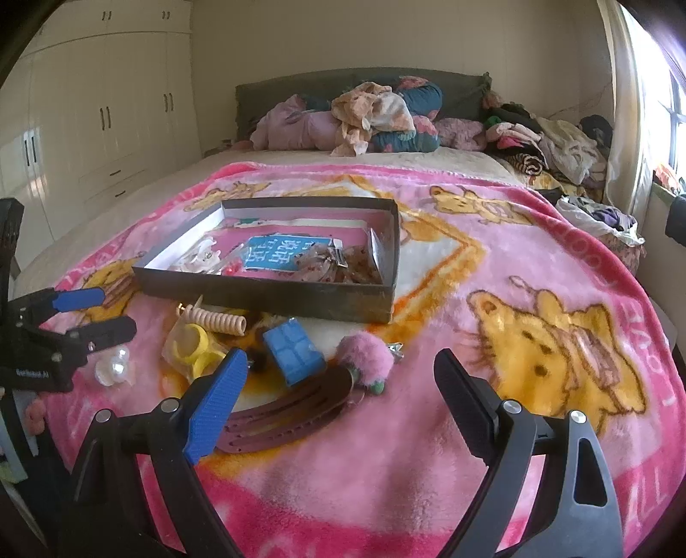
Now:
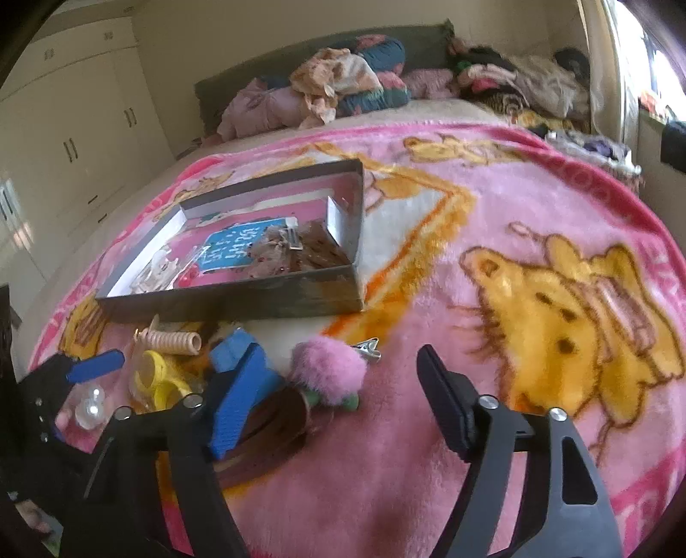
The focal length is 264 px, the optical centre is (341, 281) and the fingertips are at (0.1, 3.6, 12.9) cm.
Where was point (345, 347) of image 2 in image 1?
[382, 343]
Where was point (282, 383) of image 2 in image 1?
[325, 365]
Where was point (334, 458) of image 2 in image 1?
[360, 429]
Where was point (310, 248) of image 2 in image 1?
[353, 268]
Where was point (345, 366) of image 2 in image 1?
[383, 356]
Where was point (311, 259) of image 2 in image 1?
[353, 277]
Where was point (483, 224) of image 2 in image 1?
[489, 274]
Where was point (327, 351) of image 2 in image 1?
[371, 342]
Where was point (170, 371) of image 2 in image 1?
[214, 345]
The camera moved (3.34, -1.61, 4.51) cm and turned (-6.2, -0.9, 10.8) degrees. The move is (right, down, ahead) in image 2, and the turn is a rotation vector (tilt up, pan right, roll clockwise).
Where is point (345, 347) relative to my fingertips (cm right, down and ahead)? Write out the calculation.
In image 1: (382, 343)
Lens distortion: small
With the camera's turn undone = (382, 343) rotated by (6.2, 0.9, -10.8) degrees = (394, 305)
Disparity in x = 394 - 345 = 49 px
Pixels from centre = 394 - 341 = 53 px
Depth = (focal length * move right - pixels from centre * move ahead) / disparity = (264 * 3.34 - 53 * 4.51) / 49 = (881.76 - 239.03) / 49 = 642.73 / 49 = 13.1 cm
Right of the camera = (x - centre x) * depth / focal length = (345 - 341) * 13.1 / 264 = 0.2 cm
Down from the camera = (y - centre y) * depth / focal length = (347 - 281) * 13.1 / 264 = 3.3 cm
Offset = (right, down, depth) - fingertips = (0.2, 3.3, 13.1) - (0.1, 3.6, 12.9) = (0.1, -0.3, 0.2) cm
Would the fingertips close on that exact spot? yes
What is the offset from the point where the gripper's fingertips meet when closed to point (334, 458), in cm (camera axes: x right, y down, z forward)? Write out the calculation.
In image 1: (360, 429)
Lens distortion: too large to triangulate
Depth ≈ 11.1 cm
Right of the camera ≈ -0.3 cm
Down from the camera ≈ 8.9 cm
Offset = (right, down, depth) - fingertips = (-0.3, 8.9, 11.1) - (0.1, 3.6, 12.9) = (-0.4, 5.3, -1.8) cm
Would the fingertips close on that exact spot? no
